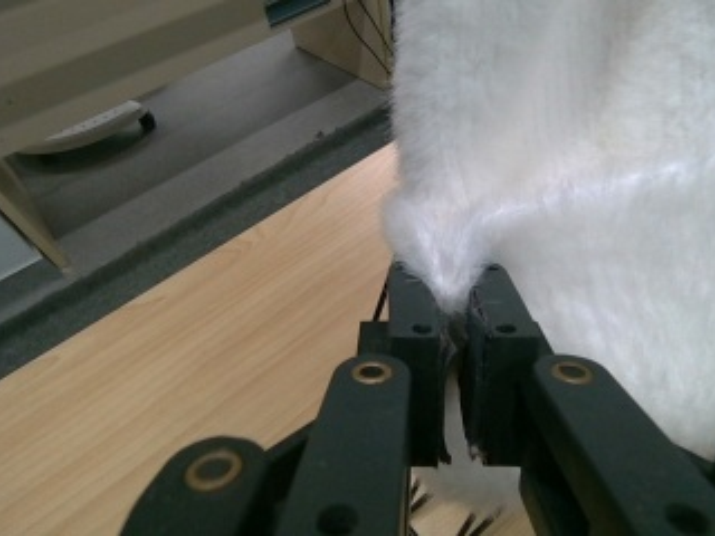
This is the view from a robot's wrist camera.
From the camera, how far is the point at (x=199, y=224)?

About 4.6 ft.

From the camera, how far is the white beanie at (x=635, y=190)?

About 0.3 ft.

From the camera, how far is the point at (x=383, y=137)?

About 5.0 ft.

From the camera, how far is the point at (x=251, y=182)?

About 4.8 ft.

